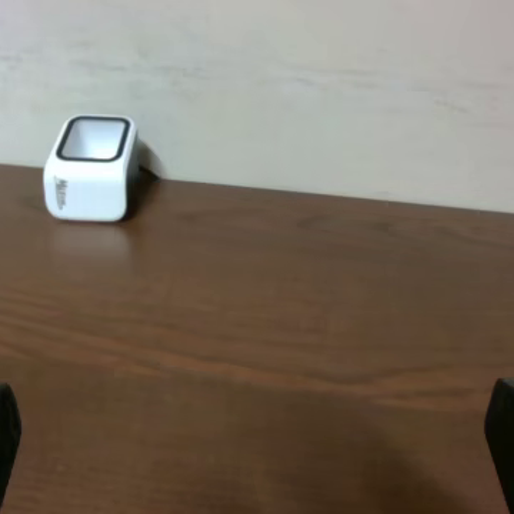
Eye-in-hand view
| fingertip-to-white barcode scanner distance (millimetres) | 439 |
